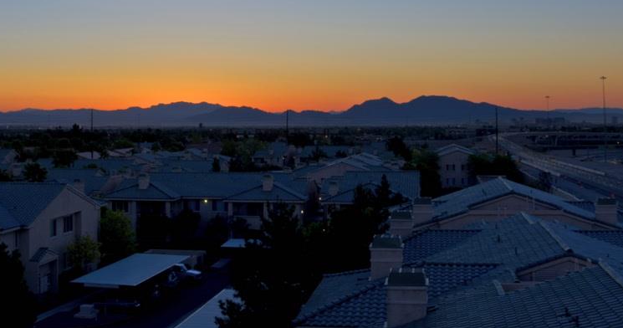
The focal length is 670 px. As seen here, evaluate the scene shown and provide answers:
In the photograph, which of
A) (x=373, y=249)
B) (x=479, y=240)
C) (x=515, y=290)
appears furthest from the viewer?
(x=479, y=240)

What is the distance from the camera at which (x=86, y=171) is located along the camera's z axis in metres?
48.5

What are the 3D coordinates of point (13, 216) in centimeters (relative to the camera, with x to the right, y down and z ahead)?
(-1277, 224, 2903)

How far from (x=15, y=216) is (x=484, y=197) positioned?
19.7 metres

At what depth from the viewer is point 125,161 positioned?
60783mm

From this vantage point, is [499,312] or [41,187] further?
[41,187]

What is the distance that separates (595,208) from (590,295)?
51.4 ft

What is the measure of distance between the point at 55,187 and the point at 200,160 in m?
38.1

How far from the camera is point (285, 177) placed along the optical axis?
1822 inches

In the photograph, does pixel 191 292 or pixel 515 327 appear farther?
pixel 191 292

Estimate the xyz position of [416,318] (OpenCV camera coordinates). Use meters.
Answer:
(1.73, 2.56, 11.10)

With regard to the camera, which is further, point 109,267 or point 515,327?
point 109,267

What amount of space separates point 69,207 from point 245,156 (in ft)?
156

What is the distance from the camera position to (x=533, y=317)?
30.5ft

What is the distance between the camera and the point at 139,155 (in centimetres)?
7103

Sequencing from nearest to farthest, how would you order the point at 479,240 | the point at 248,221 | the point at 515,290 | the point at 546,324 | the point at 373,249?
the point at 546,324 → the point at 515,290 → the point at 373,249 → the point at 479,240 → the point at 248,221

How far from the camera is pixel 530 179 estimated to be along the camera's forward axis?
6543 centimetres

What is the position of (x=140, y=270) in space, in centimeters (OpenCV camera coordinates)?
(-747, 465, 2939)

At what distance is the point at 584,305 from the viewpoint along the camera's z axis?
9183 mm

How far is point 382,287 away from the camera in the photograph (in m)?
13.7

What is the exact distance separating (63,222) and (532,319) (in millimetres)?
26790

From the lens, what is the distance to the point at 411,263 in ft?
52.1

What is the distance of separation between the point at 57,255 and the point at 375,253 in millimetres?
20382
